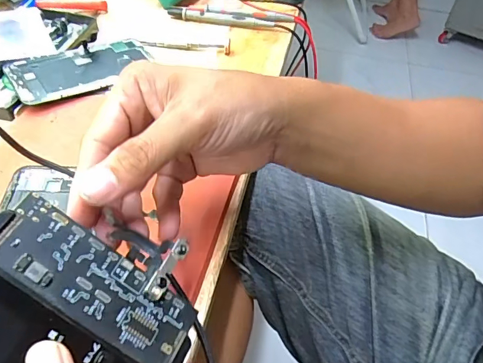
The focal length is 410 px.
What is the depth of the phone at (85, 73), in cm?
39.6
